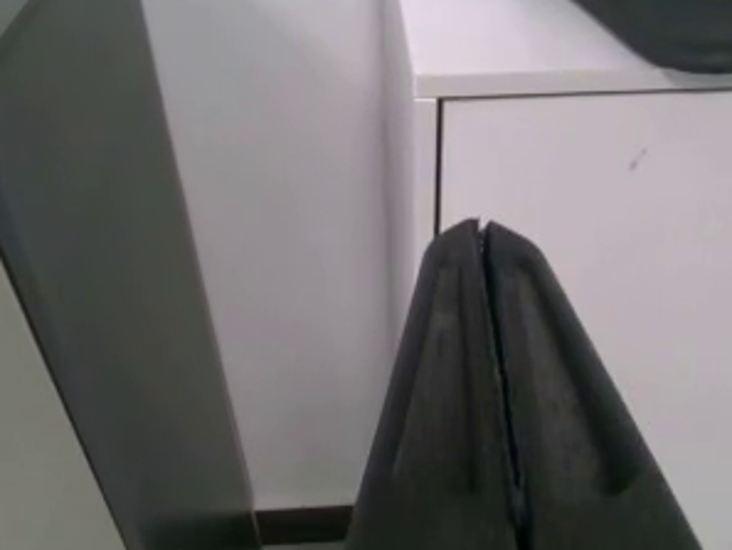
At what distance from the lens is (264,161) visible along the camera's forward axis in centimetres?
56.5

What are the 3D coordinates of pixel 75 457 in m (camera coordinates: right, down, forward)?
(-0.143, 0.090, 0.405)

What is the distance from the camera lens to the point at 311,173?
571mm

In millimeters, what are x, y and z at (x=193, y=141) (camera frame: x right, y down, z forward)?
(-116, -90, 555)

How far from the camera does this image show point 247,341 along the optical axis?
26.29 inches

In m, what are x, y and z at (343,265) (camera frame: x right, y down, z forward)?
(-0.016, -0.007, 0.620)

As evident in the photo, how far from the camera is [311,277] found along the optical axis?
0.63 meters

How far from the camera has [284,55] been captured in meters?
0.52

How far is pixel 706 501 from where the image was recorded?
438 mm

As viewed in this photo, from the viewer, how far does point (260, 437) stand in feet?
2.41

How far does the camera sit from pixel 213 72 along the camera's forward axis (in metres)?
0.52

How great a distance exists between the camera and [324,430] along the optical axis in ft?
2.40
